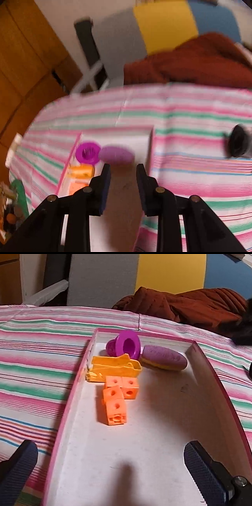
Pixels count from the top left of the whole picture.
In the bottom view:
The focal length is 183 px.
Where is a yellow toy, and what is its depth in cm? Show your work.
Position in the image: (115, 366)
Endpoints: (88, 370), (141, 366)
Span in pixels = √((141 - 88)² + (370 - 366)²) = 53 px
Physical span ≈ 7.4 cm
Depth = focal length × physical span / span in pixels = 183 × 7.4 / 53 = 25.6 cm
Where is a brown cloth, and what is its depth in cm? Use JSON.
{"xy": [186, 305], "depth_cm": 48.1}
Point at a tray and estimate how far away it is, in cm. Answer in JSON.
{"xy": [216, 382], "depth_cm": 22.7}
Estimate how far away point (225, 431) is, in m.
0.187
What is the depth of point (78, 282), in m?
0.897
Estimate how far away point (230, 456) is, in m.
0.165
